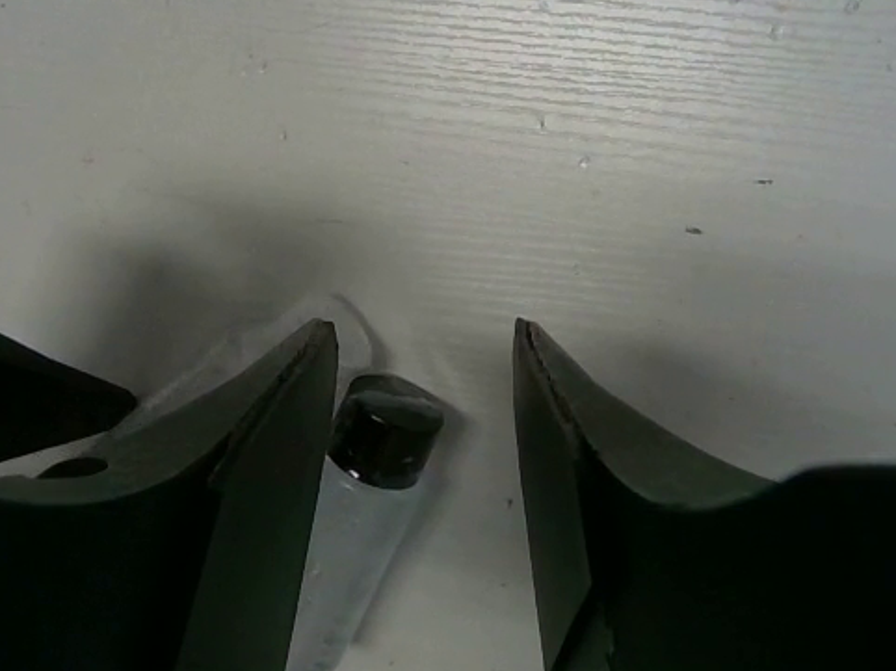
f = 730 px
the black-capped bottle at <346, 536> separation from fingertips - 8.7 centimeters
